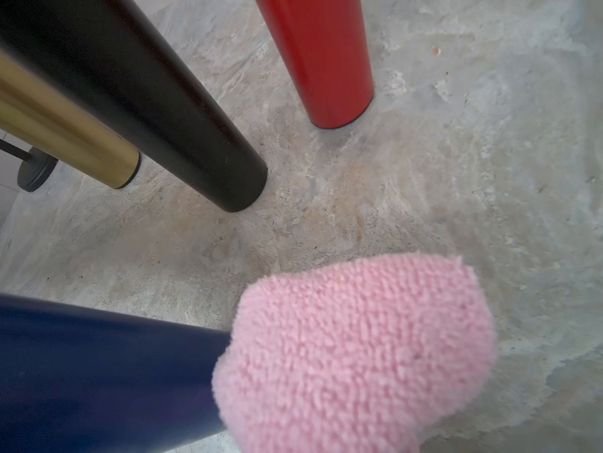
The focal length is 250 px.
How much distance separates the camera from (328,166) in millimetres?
240

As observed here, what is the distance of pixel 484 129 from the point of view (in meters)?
0.20

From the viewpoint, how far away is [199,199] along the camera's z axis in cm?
29.5

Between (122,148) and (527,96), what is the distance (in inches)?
17.58

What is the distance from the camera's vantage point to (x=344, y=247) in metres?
0.20

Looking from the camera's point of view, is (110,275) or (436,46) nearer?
(436,46)

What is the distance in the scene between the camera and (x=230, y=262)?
244 millimetres

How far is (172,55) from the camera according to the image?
0.539ft

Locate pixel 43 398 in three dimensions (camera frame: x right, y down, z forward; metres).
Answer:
(-0.080, 0.049, 0.073)

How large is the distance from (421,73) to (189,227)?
0.895 feet

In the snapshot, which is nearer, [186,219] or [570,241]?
[570,241]

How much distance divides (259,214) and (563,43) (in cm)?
26.4

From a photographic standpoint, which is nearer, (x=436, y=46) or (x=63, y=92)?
(x=63, y=92)

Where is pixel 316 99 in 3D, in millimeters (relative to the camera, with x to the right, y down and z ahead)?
(12, -101, 224)

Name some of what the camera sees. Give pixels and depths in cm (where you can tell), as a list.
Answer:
- cloth [355,352]
- blue thermos [63,372]: 7.9 cm

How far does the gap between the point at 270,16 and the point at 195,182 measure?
12.6cm

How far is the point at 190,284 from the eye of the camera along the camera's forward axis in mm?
253

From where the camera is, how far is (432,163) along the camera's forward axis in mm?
201
